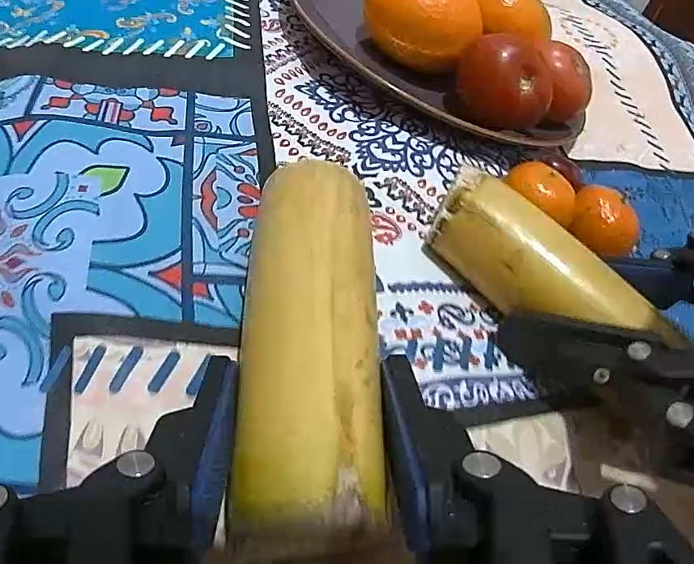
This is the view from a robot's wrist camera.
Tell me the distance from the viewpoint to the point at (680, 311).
Approximately 21.6 centimeters.

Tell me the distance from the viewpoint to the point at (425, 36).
Approximately 21.9 centimeters.

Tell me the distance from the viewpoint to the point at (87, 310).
Approximately 12.7 centimeters.

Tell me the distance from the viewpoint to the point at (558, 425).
Approximately 14.5 centimeters.

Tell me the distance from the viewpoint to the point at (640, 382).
Approximately 11.6 centimeters.

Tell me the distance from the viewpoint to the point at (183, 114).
Approximately 18.7 centimeters.

